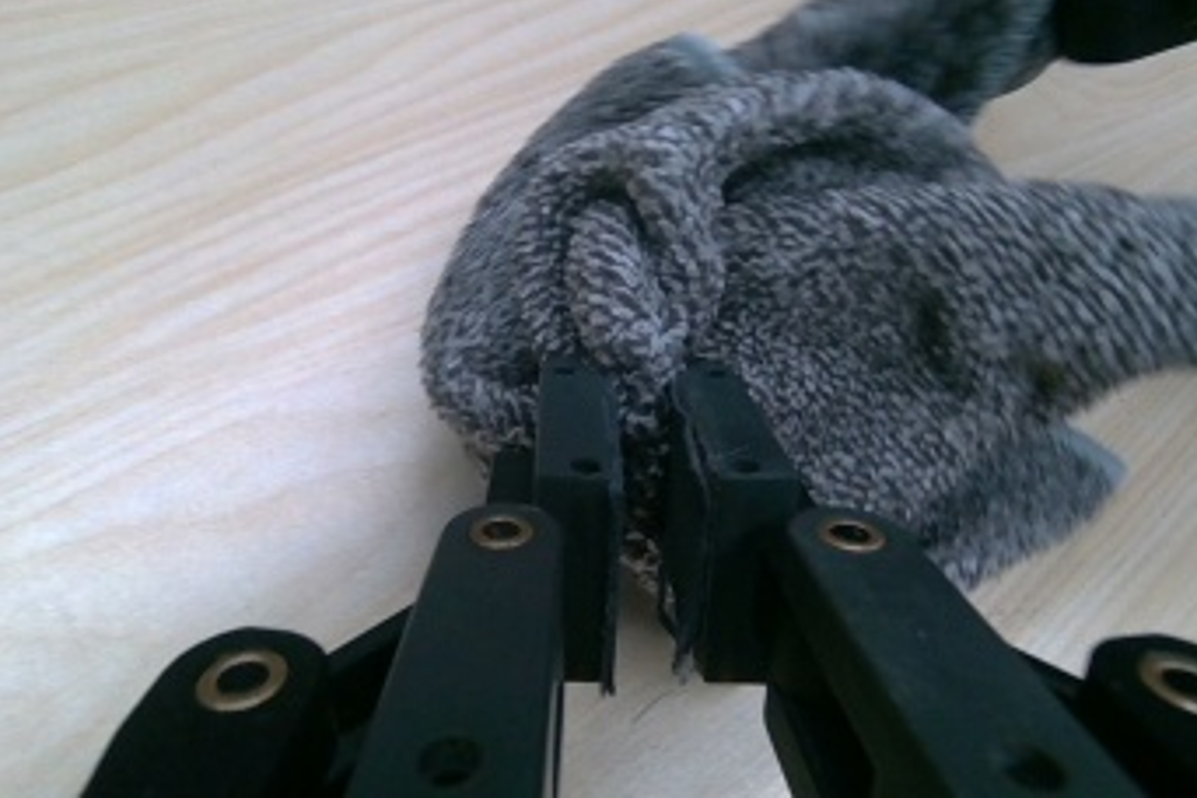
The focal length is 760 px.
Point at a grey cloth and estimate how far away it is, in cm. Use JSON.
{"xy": [754, 215], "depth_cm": 10.0}
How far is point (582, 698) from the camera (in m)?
0.134
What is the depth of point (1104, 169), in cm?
25.5
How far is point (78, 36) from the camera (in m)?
0.198
